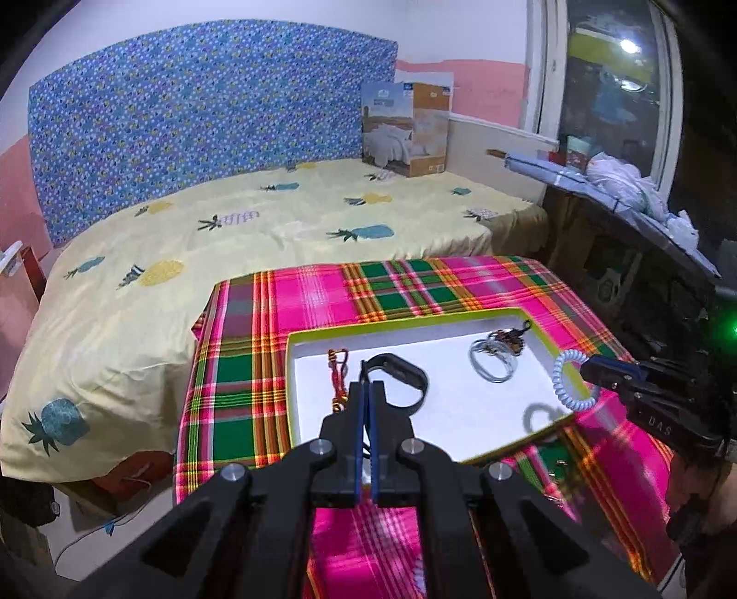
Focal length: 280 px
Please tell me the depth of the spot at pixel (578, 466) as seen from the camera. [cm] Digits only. 18.5
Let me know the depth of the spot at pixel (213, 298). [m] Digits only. 0.348
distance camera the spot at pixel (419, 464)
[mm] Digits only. 69
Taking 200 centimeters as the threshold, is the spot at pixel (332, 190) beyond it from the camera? no
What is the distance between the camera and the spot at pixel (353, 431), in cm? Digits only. 8.8
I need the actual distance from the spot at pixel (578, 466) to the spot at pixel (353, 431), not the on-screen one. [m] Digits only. 0.254
